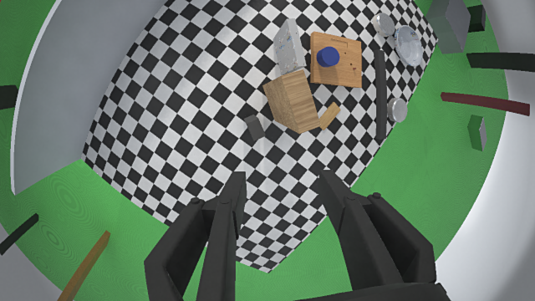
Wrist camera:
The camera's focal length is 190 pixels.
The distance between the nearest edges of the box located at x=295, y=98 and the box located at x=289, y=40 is 1.9 cm.
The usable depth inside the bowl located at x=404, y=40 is 3.7 cm.
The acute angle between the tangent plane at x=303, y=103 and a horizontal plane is 0 deg.
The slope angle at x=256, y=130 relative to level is 0 deg.
